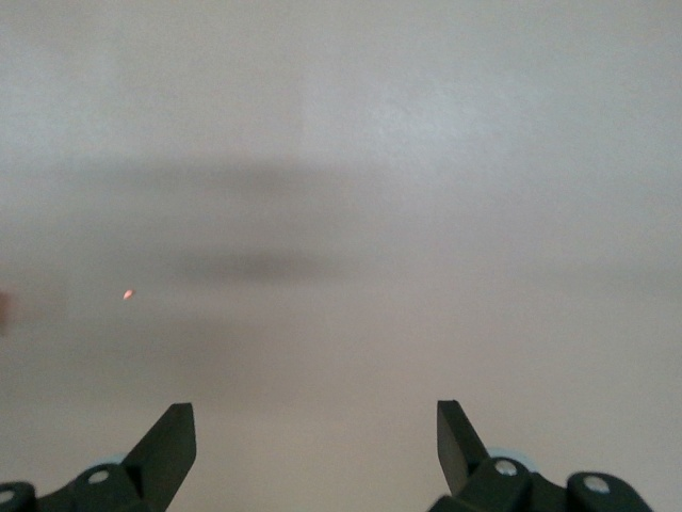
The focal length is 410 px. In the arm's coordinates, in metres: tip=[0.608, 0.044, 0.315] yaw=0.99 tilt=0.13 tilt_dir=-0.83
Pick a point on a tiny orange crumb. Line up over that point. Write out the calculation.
Tiny orange crumb: pixel (129, 293)
Where the gripper would land: (340, 241)
Error right in the image ≈ -0.256 m
Error up in the image ≈ -0.063 m
Image right, in the arm's axes = (cos(yaw), sin(yaw)) = (cos(0.99), sin(0.99)) = (0.549, 0.836)
Image up, in the arm's axes = (-sin(yaw), cos(yaw)) = (-0.836, 0.549)
Move = error right × image right + error up × image up = -0.256 × (0.549, 0.836) + (-0.063) × (-0.836, 0.549) = (-0.088, -0.249) m
Target = tip + move = (0.608, 0.044) + (-0.088, -0.249) = (0.520, -0.205) m
Distance to move = √((-0.088)² + (-0.249)²) = 0.264 m
Lined up already (within 0.02 m)? 0.264 ≥ 0.02, so no
